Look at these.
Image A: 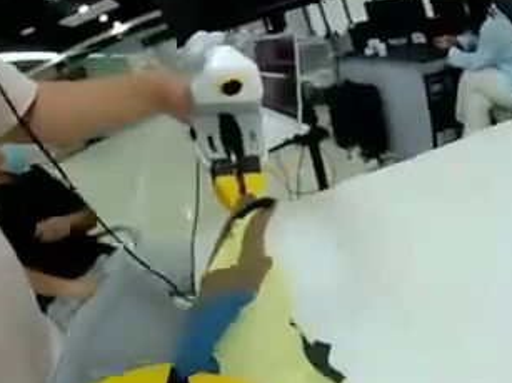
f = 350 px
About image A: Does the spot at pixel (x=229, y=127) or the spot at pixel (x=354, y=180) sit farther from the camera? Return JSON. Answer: {"answer": "spot at pixel (x=354, y=180)"}
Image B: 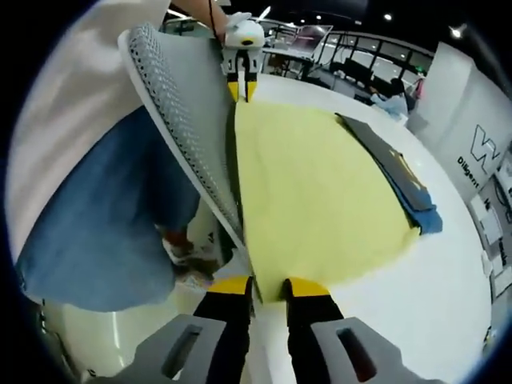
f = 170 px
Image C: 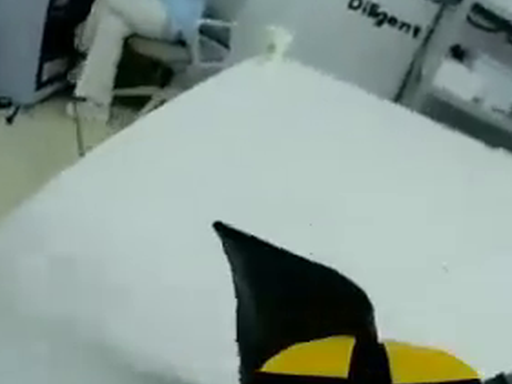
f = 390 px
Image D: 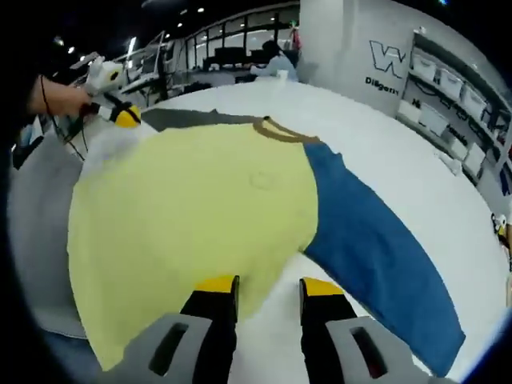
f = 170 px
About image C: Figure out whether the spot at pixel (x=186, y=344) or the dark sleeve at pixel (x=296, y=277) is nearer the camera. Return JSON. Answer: {"answer": "dark sleeve at pixel (x=296, y=277)"}
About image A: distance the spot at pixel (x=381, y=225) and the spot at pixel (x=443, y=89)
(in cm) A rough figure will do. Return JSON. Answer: {"answer_cm": 189}
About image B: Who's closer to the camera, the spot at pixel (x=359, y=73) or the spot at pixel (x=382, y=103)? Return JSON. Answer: {"answer": "spot at pixel (x=382, y=103)"}
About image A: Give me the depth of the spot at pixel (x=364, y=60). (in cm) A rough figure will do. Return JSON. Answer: {"answer_cm": 257}
